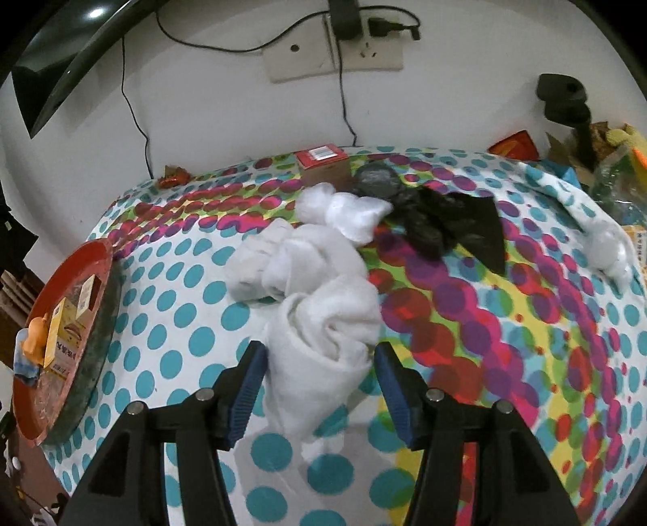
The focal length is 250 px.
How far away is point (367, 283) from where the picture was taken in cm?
12.1

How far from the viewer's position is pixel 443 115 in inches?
9.89

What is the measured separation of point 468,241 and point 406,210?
0.052 m

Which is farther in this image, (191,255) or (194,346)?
(191,255)

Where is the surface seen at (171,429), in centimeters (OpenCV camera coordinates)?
(-4.8, 4.9, 6.0)

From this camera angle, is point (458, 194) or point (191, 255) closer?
point (458, 194)

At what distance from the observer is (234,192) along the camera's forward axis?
29.8 centimetres

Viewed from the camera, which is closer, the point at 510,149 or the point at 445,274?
the point at 445,274

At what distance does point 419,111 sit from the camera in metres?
0.257

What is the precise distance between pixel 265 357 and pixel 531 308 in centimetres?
18.4

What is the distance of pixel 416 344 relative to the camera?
5.54 inches

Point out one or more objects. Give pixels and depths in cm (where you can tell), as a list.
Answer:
- polka-dot desk [182, 324]: 18.3 cm
- small red-topped box [324, 164]: 21.2 cm
- red tray [103, 259]
- black bag [453, 227]: 15.6 cm

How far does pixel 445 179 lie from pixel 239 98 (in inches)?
11.53

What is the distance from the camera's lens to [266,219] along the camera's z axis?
0.244m

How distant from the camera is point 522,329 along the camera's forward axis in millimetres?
126

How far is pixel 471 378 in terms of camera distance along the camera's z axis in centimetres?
11.8

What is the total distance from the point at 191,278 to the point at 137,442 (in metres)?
0.185

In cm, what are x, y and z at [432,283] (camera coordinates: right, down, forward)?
(8.1, 0.2, 16.4)
